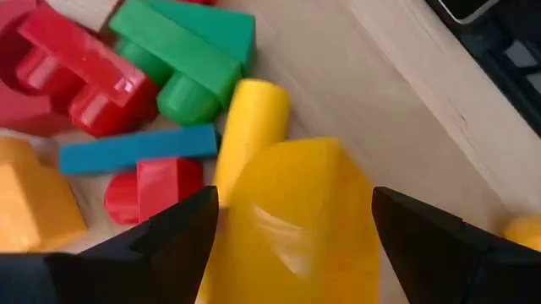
Input: If the robot turned its wrist camera as little as possible so that the thin blue bar at (139, 148) ended up dead centre, would it turn left or right?
Output: Left
Input: A curtain drawn across the picture starting from the right side would cover which first, the thin blue bar at (139, 148) or the big yellow block at (295, 224)?
Output: The big yellow block
